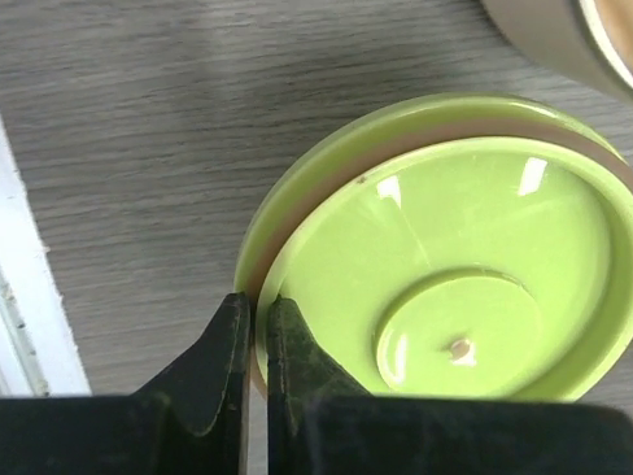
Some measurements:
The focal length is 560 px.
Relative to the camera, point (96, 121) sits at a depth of 17.6 cm.
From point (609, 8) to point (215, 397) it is 11.6 cm.
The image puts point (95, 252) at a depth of 19.6 cm.
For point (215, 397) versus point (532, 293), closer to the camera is point (215, 397).
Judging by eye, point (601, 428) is 3.5 cm from the camera.
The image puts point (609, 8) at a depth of 12.6 cm.
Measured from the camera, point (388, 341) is 15.3 cm away.
